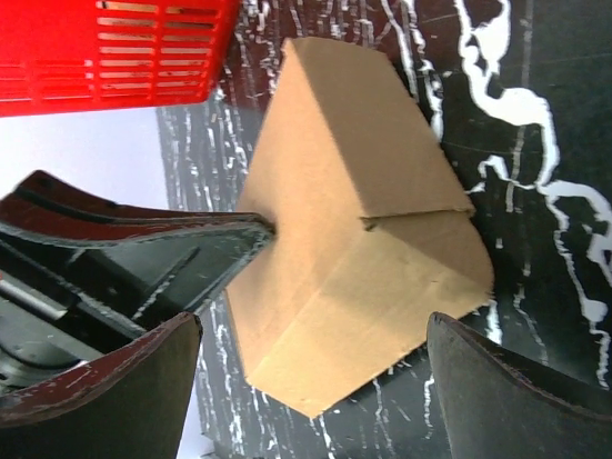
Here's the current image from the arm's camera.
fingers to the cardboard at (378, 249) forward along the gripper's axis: 1.9 cm.
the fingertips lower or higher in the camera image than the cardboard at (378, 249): Lower.
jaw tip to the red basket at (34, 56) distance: 35.3 cm.
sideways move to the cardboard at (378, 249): 2.1 cm right.
